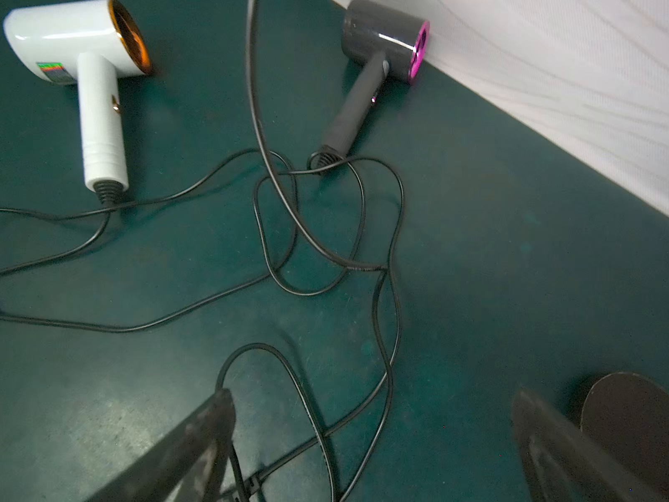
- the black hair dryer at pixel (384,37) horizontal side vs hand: right
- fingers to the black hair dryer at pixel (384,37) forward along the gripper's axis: 41.4cm
